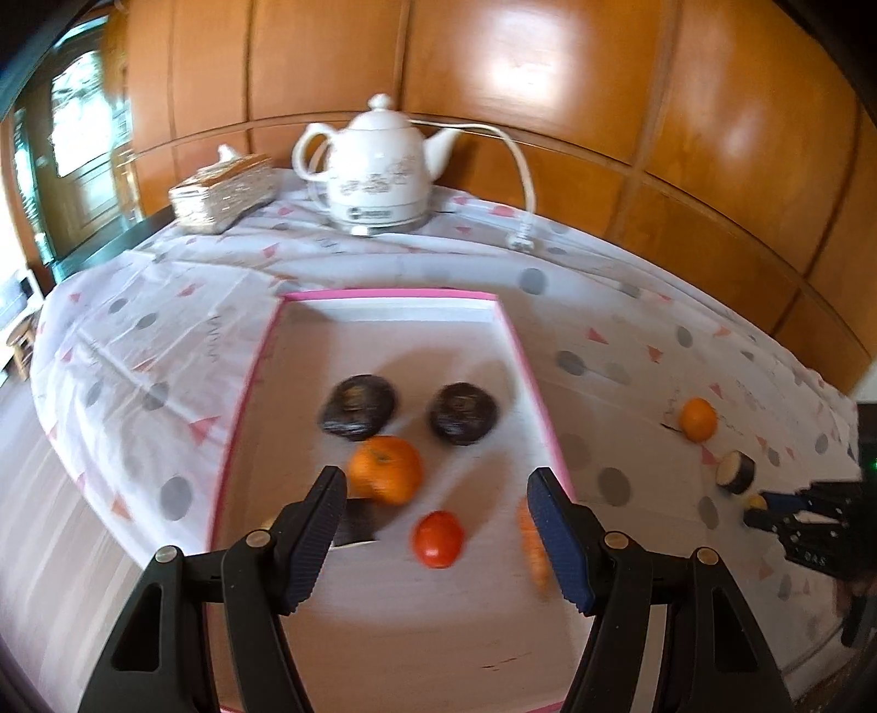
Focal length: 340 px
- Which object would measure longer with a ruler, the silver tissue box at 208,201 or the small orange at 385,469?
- The silver tissue box
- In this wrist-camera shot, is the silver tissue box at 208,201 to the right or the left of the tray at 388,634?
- Left
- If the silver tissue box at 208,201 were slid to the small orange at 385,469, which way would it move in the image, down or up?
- Down
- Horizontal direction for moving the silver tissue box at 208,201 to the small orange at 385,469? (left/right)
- Right
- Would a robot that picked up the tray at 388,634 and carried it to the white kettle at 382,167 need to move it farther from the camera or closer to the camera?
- Farther
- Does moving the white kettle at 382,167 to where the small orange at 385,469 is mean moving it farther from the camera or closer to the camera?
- Closer
